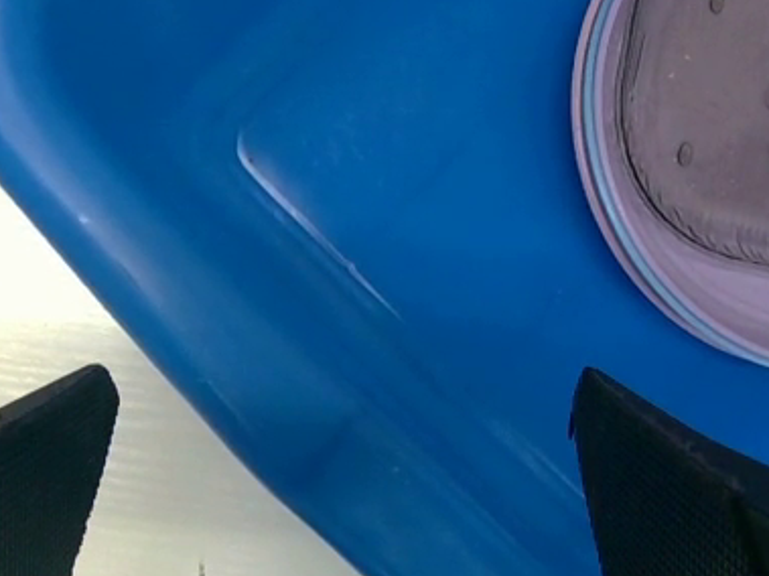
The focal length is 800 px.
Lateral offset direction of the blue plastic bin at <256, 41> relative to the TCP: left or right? Left.
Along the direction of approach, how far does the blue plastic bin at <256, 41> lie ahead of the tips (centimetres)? 17.9 centimetres.
